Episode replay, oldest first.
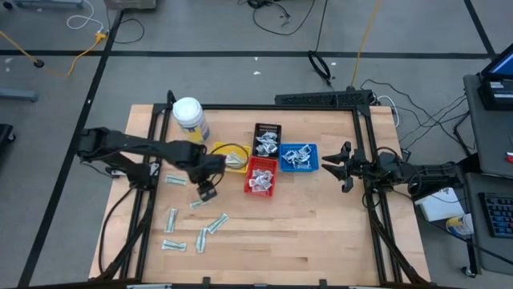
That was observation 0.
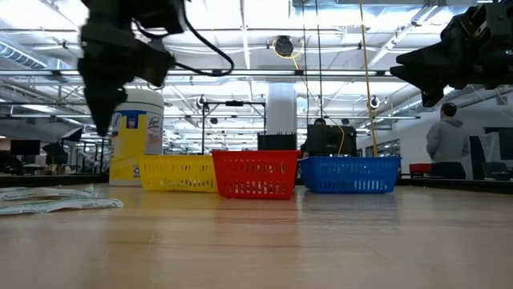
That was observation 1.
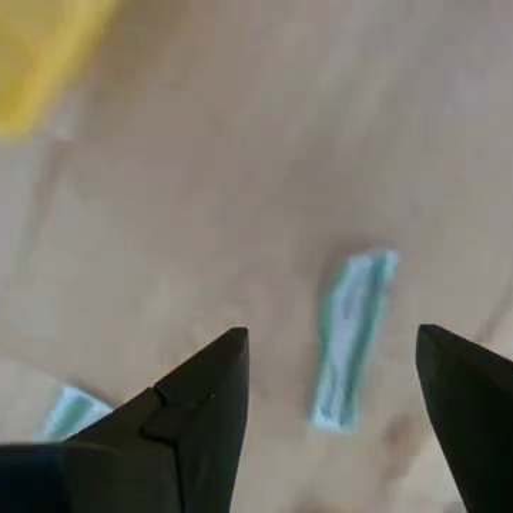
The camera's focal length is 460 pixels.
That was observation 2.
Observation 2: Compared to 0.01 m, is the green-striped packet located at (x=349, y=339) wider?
yes
